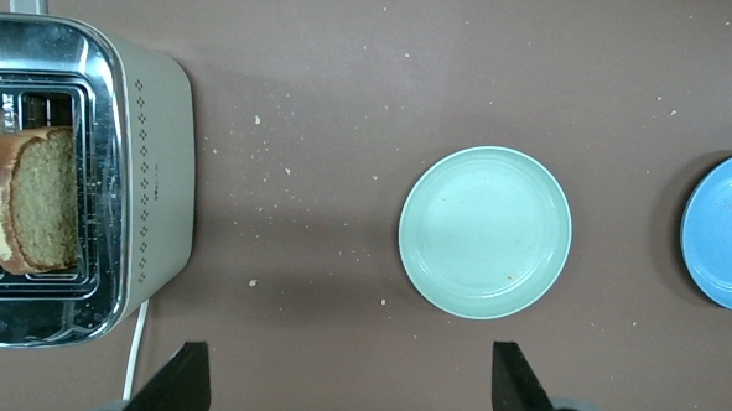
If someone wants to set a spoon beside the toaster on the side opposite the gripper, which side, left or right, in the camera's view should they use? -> left
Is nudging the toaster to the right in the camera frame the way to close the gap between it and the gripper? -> yes
